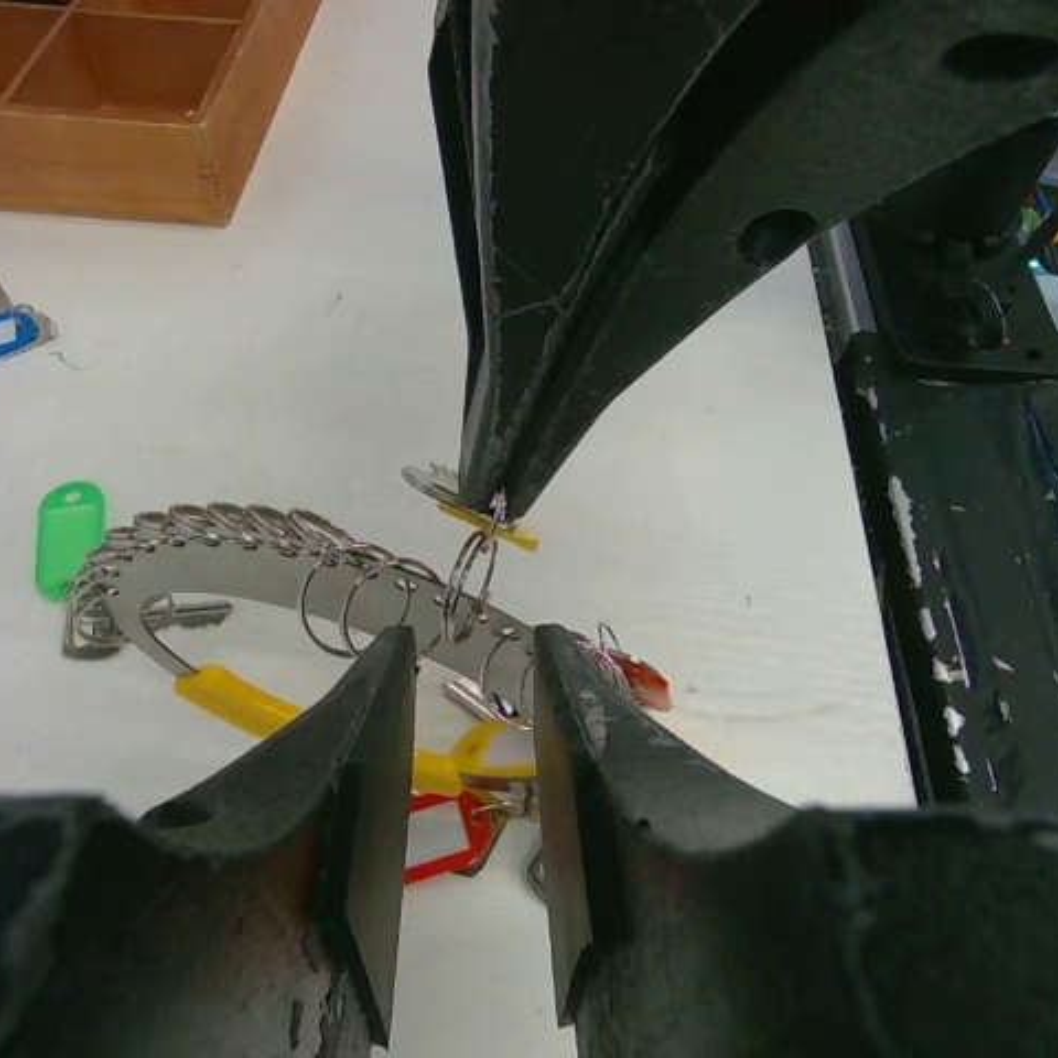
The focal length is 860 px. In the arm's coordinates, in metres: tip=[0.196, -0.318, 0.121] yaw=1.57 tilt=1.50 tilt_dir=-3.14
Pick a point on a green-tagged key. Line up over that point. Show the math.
Green-tagged key: at (71, 508)
Spot straight below the gripper: (481, 822)
Error right in the picture ~ -0.141 m
Error up in the picture ~ 0.106 m
Picture right, in the arm's axes = (cos(yaw), sin(yaw)) = (cos(1.57), sin(1.57)) = (0.001, 1.000)
Picture up, in the arm's axes = (-sin(yaw), cos(yaw)) = (-1.000, 0.001)
Move = error right * picture right + error up * picture up = -0.141 * (0.001, 1.000) + 0.106 * (-1.000, 0.001) = (-0.106, -0.141) m
New position = tip + move = (0.196, -0.318) + (-0.106, -0.141) = (0.090, -0.459) m
Distance to move = sqrt((-0.106)**2 + (-0.141)**2) = 0.176 m
Lined up before moving (within 0.02 m)? 0.176 >= 0.02, so no
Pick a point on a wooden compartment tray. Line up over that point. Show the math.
Wooden compartment tray: at (82, 82)
Spot straight below the gripper: (481, 822)
Error right in the picture ~ -0.193 m
Error up in the picture ~ 0.347 m
Picture right, in the arm's axes = (cos(yaw), sin(yaw)) = (cos(1.57), sin(1.57)) = (0.001, 1.000)
Picture up, in the arm's axes = (-sin(yaw), cos(yaw)) = (-1.000, 0.001)
Move = error right * picture right + error up * picture up = -0.193 * (0.001, 1.000) + 0.347 * (-1.000, 0.001) = (-0.347, -0.193) m
New position = tip + move = (0.196, -0.318) + (-0.347, -0.193) = (-0.151, -0.511) m
Distance to move = sqrt((-0.347)**2 + (-0.193)**2) = 0.397 m
Lined up before moving (within 0.02 m)? 0.397 >= 0.02, so no
